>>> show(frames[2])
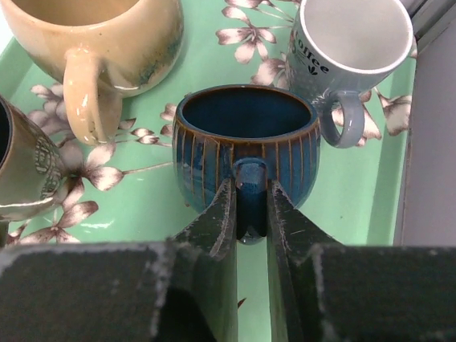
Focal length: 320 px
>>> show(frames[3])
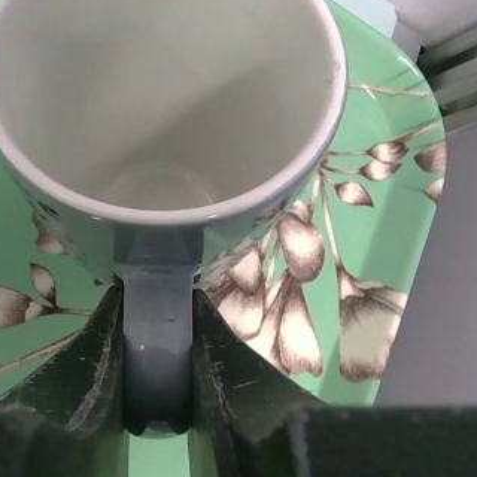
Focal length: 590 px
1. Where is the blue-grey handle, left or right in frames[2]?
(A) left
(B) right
(B) right
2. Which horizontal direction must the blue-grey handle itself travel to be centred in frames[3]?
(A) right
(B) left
(A) right
